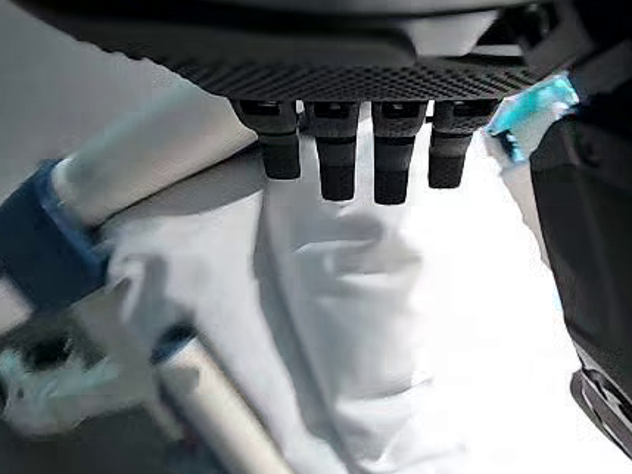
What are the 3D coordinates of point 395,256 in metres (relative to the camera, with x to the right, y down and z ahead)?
(0.042, 0.010, 0.228)

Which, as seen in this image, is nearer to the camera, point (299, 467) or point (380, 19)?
point (380, 19)

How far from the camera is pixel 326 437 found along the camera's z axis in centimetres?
23.5

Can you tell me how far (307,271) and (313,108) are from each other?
0.393 feet

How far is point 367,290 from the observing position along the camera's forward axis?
228 millimetres

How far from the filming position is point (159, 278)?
9.16 inches

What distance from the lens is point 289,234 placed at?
23.9 centimetres

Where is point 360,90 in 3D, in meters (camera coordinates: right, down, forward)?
(0.008, -0.026, 0.081)

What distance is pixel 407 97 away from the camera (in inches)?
3.31

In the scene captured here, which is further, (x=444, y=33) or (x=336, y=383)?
(x=336, y=383)

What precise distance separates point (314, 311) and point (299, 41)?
0.604 ft

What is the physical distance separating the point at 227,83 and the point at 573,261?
0.066 m

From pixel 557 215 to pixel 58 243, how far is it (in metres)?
0.243

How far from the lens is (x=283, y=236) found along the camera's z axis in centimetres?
24.0

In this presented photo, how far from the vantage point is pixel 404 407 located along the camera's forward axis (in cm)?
23.6

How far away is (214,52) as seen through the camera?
0.065 metres

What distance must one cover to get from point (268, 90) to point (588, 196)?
0.055 meters

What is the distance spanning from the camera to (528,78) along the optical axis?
0.074m

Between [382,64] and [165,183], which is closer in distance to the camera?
[382,64]

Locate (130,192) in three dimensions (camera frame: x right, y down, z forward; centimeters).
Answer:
(-9.2, -2.2, 23.7)
